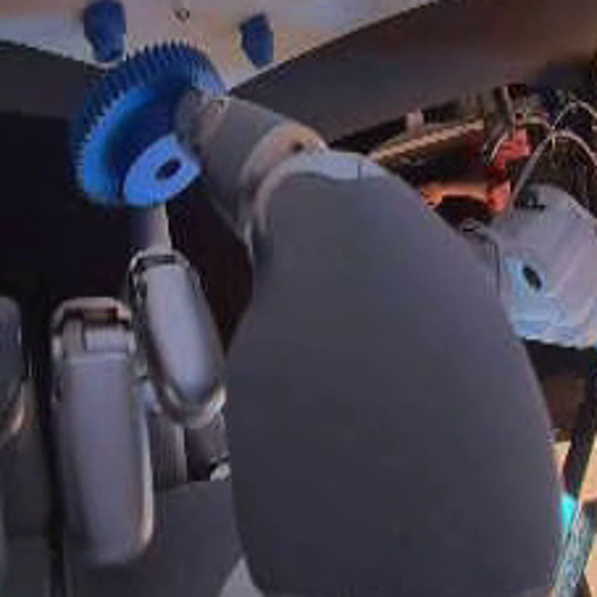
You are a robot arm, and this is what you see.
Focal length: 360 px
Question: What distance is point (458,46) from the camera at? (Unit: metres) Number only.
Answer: 0.326

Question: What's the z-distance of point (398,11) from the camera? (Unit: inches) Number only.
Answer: 9.1

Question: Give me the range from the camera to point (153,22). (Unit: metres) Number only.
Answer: 0.162

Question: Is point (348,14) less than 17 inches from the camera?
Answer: Yes.

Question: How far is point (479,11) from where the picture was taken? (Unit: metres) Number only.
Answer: 0.254

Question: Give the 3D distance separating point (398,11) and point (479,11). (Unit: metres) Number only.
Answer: 0.093

